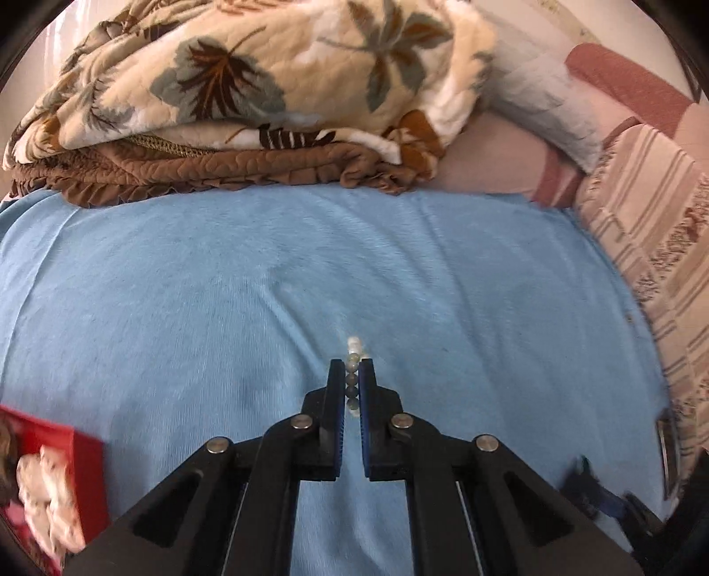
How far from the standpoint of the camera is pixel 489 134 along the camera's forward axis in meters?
0.330

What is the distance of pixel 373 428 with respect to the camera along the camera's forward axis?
7.5cm

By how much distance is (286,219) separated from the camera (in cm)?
26.2

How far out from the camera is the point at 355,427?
16.0 centimetres

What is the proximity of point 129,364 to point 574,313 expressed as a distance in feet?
1.523

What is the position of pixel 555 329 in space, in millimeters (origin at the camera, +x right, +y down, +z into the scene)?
(229, 35, 243)

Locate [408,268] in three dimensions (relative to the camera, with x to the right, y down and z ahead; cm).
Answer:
(5.1, -2.7, 24.5)

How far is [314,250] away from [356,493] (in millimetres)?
196

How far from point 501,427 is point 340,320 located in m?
0.151

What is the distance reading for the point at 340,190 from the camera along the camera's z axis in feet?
1.036

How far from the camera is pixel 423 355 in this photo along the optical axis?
19.7 centimetres

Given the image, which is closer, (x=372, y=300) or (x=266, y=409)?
(x=266, y=409)

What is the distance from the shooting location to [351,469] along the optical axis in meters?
0.143

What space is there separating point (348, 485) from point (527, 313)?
239 millimetres

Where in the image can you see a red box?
(48, 483)

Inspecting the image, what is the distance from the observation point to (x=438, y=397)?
0.590 feet

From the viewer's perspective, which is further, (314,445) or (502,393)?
(502,393)

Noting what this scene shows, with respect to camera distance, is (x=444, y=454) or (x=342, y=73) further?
(x=342, y=73)

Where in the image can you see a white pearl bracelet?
[353, 343]

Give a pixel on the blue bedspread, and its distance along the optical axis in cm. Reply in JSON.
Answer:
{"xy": [221, 288], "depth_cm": 19.9}

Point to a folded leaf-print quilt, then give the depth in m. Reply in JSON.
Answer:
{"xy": [243, 89], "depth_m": 0.187}
